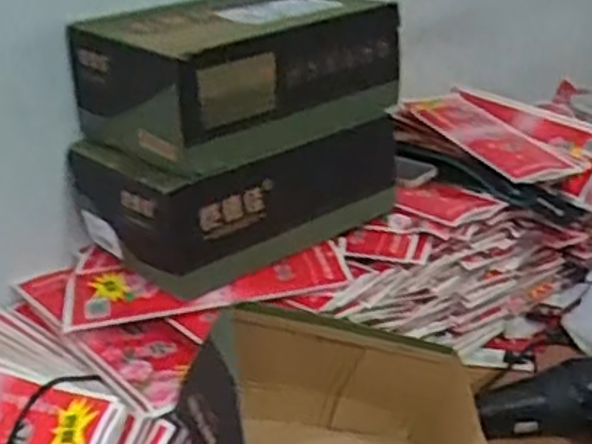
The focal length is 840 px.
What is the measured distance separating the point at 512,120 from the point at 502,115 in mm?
18

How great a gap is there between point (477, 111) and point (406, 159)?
21.4 cm

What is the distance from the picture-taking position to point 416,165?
44.89 inches

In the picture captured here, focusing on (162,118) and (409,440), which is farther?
(409,440)

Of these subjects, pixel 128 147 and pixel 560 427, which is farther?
pixel 560 427

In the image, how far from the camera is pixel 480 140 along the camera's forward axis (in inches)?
46.82

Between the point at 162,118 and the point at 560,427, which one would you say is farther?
the point at 560,427

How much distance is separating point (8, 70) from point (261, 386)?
0.465 meters

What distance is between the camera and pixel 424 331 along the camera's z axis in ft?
3.462

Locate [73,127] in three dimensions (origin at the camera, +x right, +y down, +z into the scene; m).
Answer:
(-0.253, -0.108, 0.973)

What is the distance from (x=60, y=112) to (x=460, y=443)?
0.604 metres

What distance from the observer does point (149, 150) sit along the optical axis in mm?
854

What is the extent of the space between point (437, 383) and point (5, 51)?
2.037ft

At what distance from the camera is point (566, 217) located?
119.6cm

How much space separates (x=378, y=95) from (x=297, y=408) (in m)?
0.369

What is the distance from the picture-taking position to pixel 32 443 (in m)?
0.776

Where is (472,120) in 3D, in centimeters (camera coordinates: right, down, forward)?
(26.8, -15.5, 126.5)

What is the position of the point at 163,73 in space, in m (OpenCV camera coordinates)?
(-0.125, -0.141, 0.807)

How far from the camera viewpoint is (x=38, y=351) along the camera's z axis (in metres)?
0.891

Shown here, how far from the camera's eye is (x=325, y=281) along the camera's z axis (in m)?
0.895

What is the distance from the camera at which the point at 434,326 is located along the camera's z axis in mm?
1072
